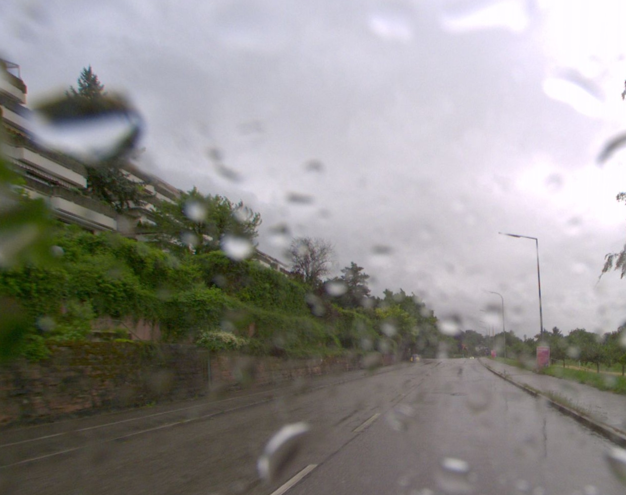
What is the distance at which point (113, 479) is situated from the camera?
6711 millimetres

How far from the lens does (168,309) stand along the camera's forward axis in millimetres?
22205

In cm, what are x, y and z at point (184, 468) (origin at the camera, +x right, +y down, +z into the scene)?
(-175, 303, 710)

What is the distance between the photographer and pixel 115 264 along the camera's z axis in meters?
20.1

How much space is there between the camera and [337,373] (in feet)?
121

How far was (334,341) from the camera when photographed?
4007 centimetres

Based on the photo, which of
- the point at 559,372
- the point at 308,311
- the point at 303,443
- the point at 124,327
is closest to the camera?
the point at 303,443

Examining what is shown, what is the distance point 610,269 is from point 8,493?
76.3ft

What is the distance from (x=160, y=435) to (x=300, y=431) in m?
2.97

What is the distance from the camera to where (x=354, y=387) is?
899 inches

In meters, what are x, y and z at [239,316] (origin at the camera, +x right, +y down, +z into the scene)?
(-3.16, 3.20, 23.95)

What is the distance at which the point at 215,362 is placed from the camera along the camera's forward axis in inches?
825

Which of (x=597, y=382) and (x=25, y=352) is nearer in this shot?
(x=25, y=352)

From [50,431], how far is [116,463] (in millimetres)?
3966

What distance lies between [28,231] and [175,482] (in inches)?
402

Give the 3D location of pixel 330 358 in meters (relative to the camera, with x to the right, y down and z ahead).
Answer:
(1.29, 7.97, 36.44)

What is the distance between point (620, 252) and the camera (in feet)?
68.1

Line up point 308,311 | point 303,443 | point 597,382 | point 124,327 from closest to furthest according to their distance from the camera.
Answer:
1. point 303,443
2. point 597,382
3. point 124,327
4. point 308,311

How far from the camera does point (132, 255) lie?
21.6m

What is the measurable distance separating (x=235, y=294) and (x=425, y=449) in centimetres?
1963

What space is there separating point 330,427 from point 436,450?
3.67 meters

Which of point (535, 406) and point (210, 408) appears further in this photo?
point (210, 408)

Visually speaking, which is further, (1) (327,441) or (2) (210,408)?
(2) (210,408)
